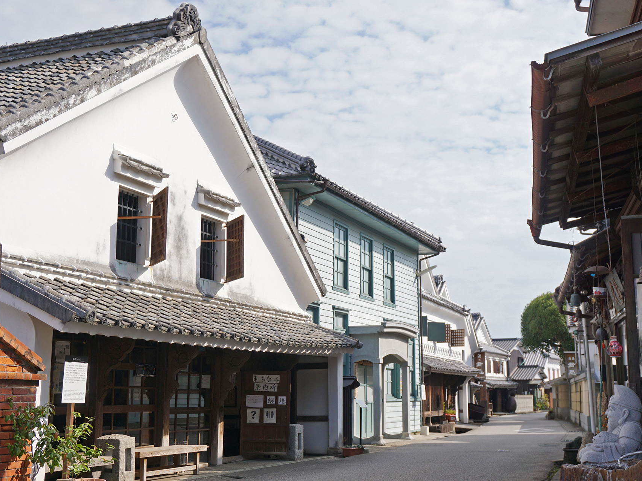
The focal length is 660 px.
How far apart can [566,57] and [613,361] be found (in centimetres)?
815

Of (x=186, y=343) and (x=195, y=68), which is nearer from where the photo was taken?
(x=186, y=343)

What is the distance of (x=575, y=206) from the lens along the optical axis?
34.1 ft

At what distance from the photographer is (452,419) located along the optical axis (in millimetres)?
31897

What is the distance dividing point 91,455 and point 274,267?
24.3ft

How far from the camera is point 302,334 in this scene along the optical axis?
13.8 meters

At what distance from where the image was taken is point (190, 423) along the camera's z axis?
497 inches

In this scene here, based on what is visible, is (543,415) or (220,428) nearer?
(220,428)

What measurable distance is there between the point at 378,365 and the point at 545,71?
44.9 ft

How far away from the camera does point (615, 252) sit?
1049cm

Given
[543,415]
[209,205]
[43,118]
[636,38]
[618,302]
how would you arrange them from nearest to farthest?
[636,38]
[43,118]
[618,302]
[209,205]
[543,415]

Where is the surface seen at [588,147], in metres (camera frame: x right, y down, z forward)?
(3.19, -1.12, 7.89)

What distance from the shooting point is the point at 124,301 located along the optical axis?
392 inches

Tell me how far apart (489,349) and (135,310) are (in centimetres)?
4715

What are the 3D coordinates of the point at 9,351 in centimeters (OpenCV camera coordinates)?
(-317, 113, 672)

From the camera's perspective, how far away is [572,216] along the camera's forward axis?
11.0 metres

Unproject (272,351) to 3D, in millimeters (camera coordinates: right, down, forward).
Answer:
(-929, 2148, 12712)

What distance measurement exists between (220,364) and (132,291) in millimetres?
3104

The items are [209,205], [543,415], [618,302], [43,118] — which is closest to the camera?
[43,118]

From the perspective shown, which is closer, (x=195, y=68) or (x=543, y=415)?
(x=195, y=68)

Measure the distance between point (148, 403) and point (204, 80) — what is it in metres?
6.24

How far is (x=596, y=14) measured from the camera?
39.0 ft

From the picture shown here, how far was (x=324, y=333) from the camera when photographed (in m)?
15.0
